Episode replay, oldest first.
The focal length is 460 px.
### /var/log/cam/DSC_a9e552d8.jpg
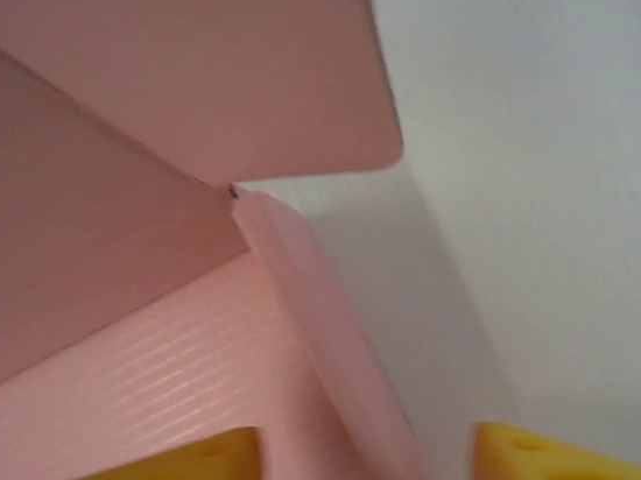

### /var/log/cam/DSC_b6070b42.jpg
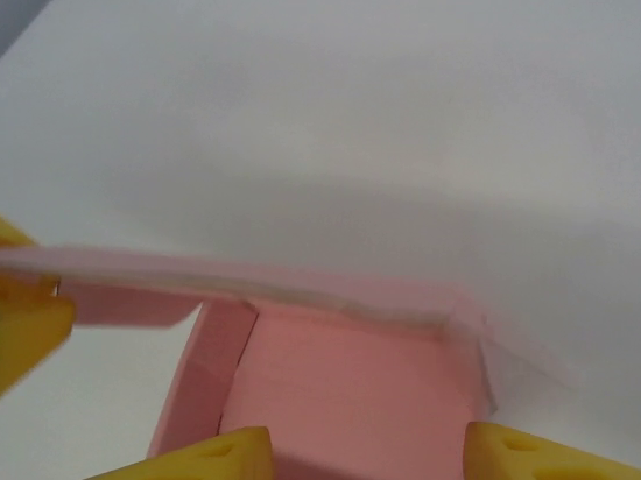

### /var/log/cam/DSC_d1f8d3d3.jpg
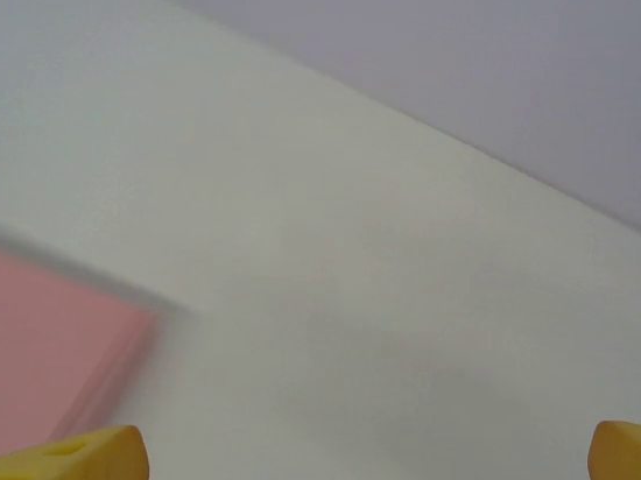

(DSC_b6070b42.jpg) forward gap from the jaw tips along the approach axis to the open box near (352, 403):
0.122 metres.
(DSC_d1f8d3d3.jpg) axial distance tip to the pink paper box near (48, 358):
0.150 metres.
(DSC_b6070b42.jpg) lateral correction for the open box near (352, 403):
0.008 metres to the left.
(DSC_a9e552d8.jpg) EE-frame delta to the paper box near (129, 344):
0.065 metres to the left, 0.002 metres up, 0.034 metres forward.
